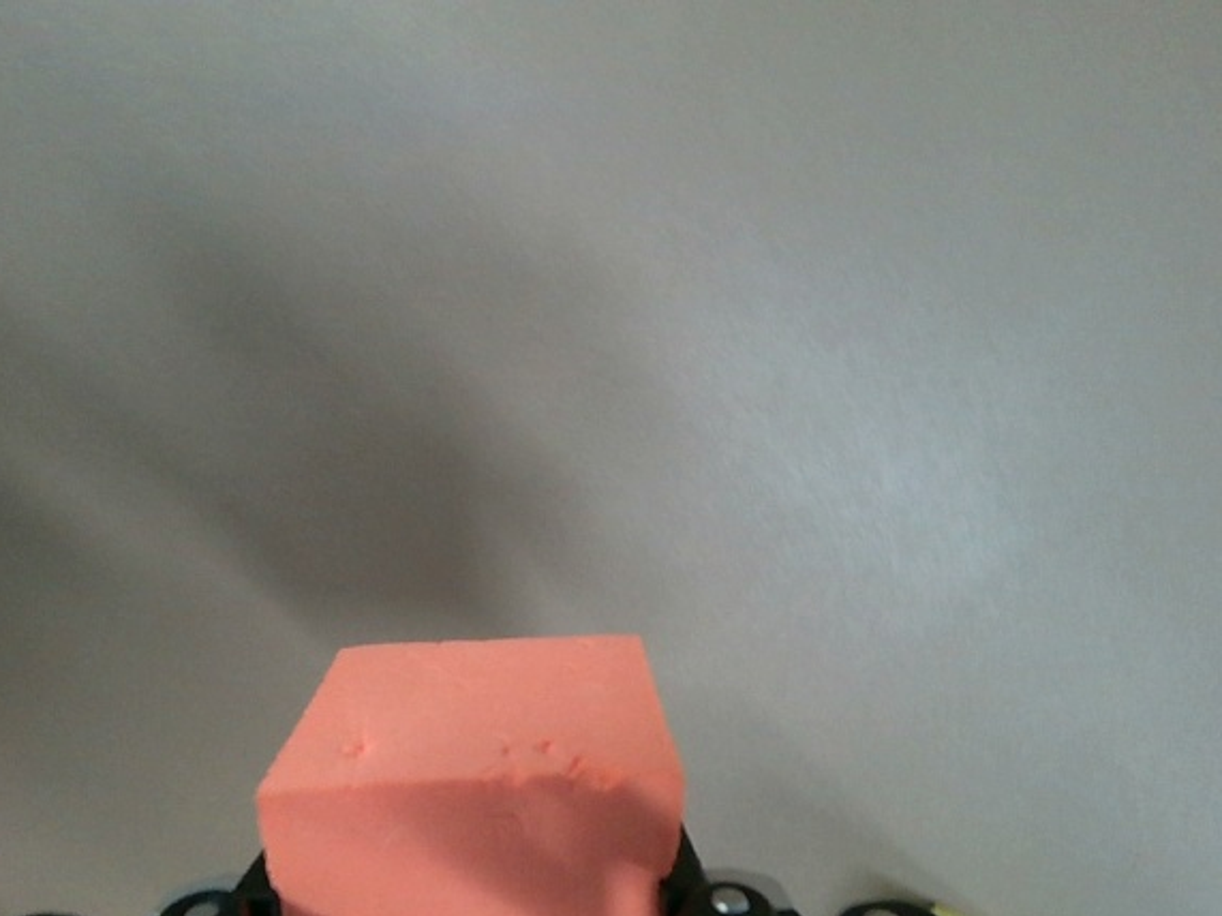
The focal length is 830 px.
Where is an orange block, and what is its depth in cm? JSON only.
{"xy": [474, 801], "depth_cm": 11.9}
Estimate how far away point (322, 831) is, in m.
0.119
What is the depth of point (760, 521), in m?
0.265
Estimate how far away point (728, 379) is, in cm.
25.6
